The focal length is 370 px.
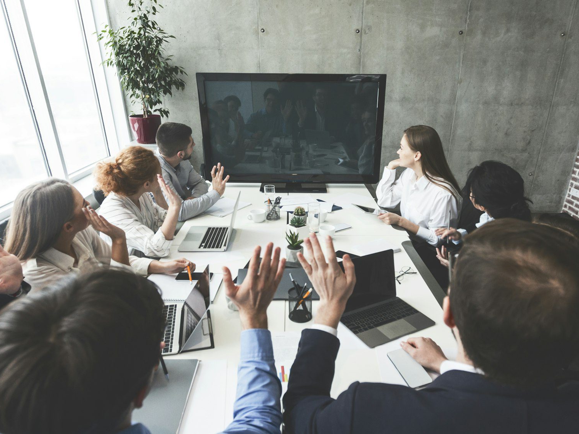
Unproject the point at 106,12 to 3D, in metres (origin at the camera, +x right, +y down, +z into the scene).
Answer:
(-1.95, -2.18, 3.88)

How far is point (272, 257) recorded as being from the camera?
38.1 inches

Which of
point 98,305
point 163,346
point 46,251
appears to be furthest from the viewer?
point 46,251

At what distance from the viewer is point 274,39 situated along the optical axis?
3.94 meters

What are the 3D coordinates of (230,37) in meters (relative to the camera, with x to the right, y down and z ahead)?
(-0.64, -1.94, 3.95)

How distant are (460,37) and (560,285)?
4.09 meters

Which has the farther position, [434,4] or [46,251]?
[434,4]

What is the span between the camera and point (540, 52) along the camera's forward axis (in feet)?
12.9

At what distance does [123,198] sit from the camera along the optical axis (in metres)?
2.10

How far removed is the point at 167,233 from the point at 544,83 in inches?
169

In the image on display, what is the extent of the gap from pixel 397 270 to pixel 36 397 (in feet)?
5.16

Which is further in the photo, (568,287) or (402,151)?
(402,151)

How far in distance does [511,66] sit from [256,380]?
448cm

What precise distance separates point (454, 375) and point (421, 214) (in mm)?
1931

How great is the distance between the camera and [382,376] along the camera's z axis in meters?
1.17

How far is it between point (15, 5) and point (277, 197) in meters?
2.63

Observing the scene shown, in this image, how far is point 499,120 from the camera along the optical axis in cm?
419

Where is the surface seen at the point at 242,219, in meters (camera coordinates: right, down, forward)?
(-0.32, 0.02, 2.45)

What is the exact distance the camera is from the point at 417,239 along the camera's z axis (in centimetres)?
243

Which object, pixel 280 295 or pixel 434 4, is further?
pixel 434 4

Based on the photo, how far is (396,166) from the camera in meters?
2.91

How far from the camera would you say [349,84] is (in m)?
2.83

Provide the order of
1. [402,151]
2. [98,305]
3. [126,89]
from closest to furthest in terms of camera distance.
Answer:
[98,305]
[402,151]
[126,89]
